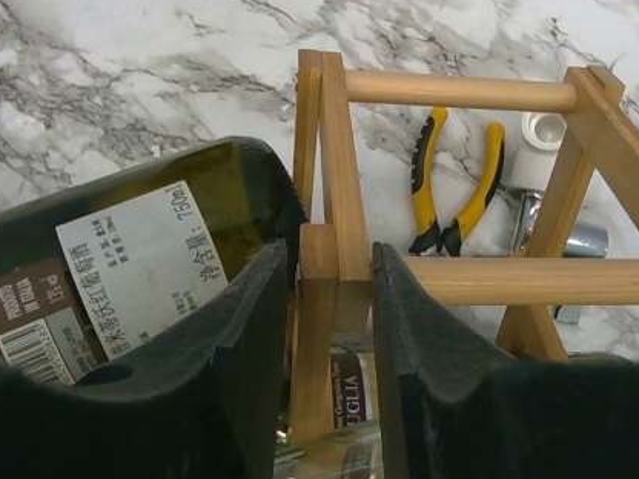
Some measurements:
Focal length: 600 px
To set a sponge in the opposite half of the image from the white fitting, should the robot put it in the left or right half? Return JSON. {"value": "left"}
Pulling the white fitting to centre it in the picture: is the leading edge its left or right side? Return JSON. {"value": "left"}
